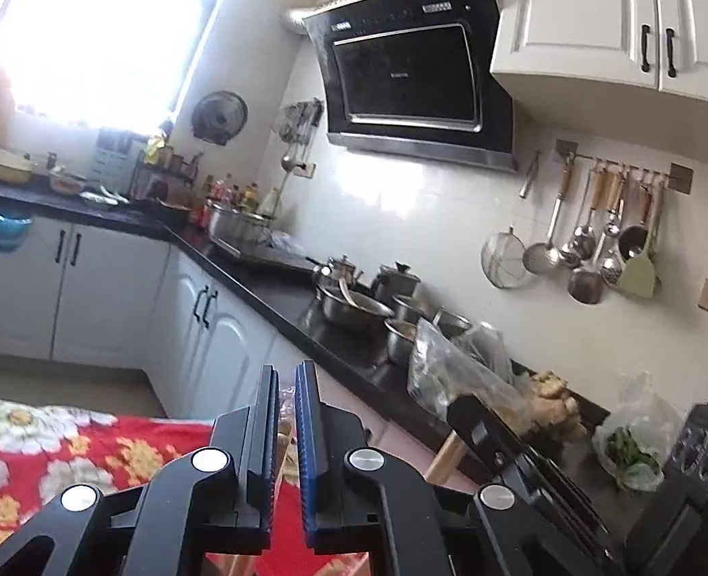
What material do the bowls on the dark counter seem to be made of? Shiny metal, likely stainless steel
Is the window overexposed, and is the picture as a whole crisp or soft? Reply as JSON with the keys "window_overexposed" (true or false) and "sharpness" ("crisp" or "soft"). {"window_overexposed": true, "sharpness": "soft"}
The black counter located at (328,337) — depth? The depth is 89.6 cm.
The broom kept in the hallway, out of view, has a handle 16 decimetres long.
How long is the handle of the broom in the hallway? 16 decimetres
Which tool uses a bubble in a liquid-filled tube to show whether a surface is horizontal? A spirit level
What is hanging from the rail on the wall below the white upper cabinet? Cooking utensils, such as ladles and a spatula
